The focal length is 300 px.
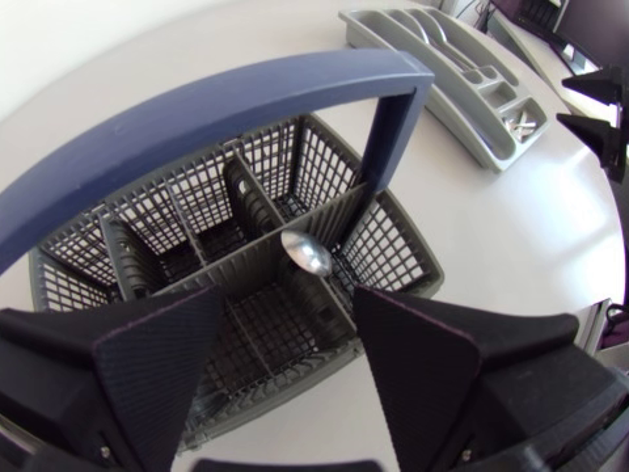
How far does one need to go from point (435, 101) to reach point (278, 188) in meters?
0.263

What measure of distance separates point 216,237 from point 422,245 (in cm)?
17.8

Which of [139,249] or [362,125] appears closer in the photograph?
[139,249]

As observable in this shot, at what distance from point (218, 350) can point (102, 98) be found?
1.306 feet

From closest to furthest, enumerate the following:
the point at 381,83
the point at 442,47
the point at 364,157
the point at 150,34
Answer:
the point at 381,83 < the point at 364,157 < the point at 150,34 < the point at 442,47

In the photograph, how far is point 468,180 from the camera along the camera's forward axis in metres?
0.344

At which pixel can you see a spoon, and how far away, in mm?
(308, 252), 159 mm

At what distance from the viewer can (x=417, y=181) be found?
13.01 inches

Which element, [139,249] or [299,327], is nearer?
[139,249]

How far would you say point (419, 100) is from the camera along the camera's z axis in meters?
0.104

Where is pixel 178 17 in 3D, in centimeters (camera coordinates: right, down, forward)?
(-26.9, -44.6, 44.0)

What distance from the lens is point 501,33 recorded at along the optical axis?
2.588ft

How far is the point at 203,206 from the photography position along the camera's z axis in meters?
0.227

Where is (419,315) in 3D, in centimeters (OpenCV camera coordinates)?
(2.5, 1.9, 6.6)

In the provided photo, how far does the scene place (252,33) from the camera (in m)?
0.425

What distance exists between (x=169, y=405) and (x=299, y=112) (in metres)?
0.087

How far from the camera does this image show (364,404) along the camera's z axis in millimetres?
230

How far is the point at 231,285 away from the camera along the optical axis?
0.192 metres
